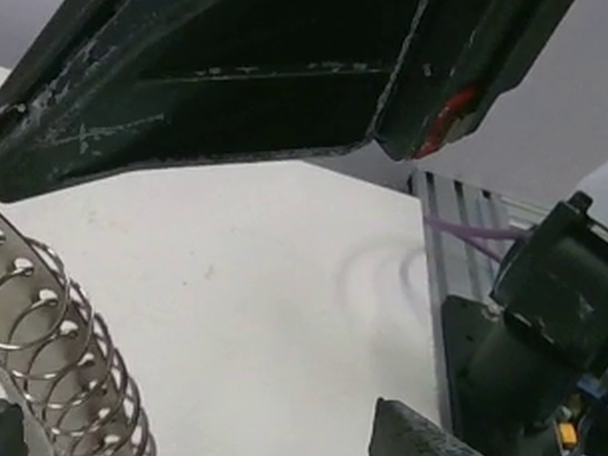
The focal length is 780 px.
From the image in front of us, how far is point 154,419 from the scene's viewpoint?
42.4cm

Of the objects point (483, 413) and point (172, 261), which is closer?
point (483, 413)

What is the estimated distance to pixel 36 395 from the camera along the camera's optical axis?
149 millimetres

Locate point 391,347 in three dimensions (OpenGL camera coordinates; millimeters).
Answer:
(60, -84, -550)

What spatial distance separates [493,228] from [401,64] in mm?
608

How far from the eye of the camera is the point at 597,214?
0.46m

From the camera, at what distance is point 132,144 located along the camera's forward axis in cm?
15.4

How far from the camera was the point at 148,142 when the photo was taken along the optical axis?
0.16m

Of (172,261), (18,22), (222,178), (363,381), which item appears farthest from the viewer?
(18,22)

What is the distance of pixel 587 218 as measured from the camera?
45.9 cm

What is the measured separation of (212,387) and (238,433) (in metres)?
0.04

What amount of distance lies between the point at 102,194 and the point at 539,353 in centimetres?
32.3

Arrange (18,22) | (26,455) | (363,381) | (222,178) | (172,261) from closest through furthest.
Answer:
(26,455)
(363,381)
(172,261)
(222,178)
(18,22)

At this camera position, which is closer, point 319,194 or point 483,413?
point 483,413

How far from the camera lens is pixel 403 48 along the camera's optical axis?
15.6cm

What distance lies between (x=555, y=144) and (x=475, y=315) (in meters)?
0.25

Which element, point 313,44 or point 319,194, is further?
point 319,194

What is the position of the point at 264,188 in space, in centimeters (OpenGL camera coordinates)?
(-3.5, 3.2, -66.5)

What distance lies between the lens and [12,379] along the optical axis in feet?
0.48

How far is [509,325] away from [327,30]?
0.37 metres

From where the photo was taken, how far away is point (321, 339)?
20.85 inches

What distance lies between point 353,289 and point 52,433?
1.464 ft

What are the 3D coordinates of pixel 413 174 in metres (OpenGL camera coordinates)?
(0.104, 0.050, -0.791)
